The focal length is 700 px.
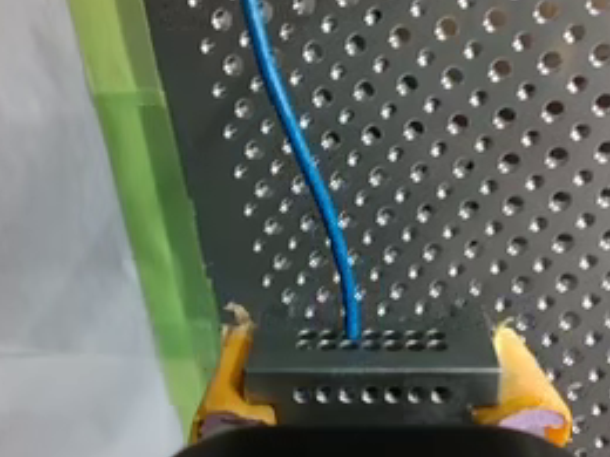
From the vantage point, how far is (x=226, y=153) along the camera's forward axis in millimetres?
353

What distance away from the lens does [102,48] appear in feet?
1.161

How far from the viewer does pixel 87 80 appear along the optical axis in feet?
1.196

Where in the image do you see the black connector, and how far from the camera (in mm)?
(371, 366), 109 mm

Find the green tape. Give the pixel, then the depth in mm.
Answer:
(141, 216), 385 mm

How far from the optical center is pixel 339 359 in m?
0.112

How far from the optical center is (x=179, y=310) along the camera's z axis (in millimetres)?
402

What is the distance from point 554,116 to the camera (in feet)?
0.974

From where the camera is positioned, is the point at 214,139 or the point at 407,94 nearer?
the point at 407,94

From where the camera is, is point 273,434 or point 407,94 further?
point 407,94

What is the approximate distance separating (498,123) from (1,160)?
0.898 feet

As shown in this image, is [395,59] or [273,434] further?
[395,59]

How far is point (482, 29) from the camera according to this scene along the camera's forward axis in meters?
0.291

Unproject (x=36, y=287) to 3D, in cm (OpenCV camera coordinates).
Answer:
(-16.2, 3.6, 44.2)

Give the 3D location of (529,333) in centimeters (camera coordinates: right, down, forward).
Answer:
(10.9, 5.1, 33.6)

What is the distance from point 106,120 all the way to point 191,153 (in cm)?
4.7

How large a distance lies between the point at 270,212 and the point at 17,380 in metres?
0.241

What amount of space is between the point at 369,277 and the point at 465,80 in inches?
4.28

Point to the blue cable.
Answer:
(313, 179)

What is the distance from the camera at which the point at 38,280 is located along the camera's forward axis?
43.9 centimetres
